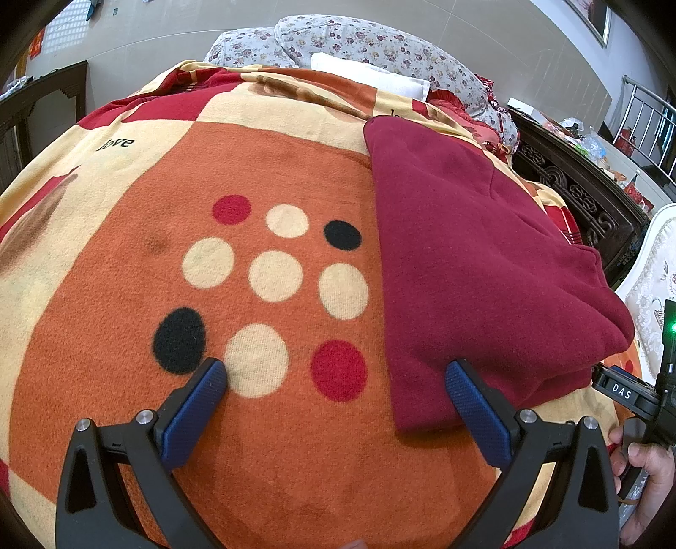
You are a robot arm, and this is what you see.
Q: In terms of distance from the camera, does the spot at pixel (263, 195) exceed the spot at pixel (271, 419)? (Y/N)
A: Y
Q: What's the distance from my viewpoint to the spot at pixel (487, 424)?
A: The depth is 6.6 cm.
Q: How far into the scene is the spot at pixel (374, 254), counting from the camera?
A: Roughly 18.3 cm from the viewpoint.
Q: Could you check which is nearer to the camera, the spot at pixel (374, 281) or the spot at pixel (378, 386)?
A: It looks like the spot at pixel (378, 386) is nearer.
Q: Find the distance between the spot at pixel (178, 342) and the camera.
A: That's 10.5 cm.
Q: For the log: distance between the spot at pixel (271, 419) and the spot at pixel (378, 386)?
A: About 5.5 cm, straight-line.
